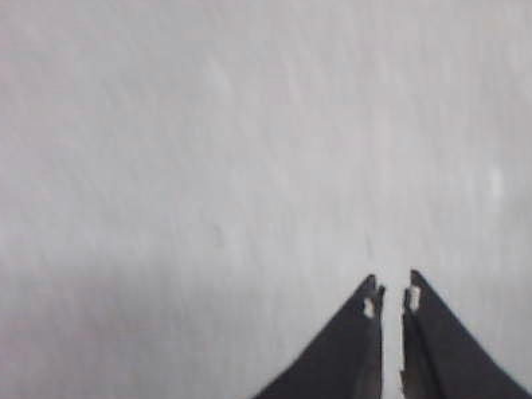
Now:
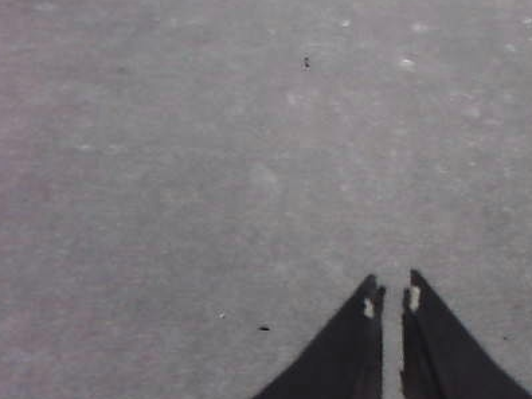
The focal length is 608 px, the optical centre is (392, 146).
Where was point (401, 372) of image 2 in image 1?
on the gripper
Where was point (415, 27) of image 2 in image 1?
out of view
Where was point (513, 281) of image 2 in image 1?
[438, 182]
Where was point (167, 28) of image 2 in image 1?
out of view
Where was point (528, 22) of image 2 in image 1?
out of view
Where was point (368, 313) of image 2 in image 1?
on the gripper
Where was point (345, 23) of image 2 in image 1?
out of view
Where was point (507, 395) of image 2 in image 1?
on the gripper
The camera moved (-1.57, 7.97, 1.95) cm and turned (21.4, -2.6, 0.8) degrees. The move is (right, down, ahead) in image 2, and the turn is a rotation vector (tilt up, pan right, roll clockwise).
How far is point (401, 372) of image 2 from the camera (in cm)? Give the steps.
Same point in image 1: it moves with the camera, so can't triangulate
Depth by eye ~ 11.4 cm
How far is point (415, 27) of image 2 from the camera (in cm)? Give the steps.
Same point in image 1: out of view, so can't triangulate
Depth by eye ~ 54.5 cm
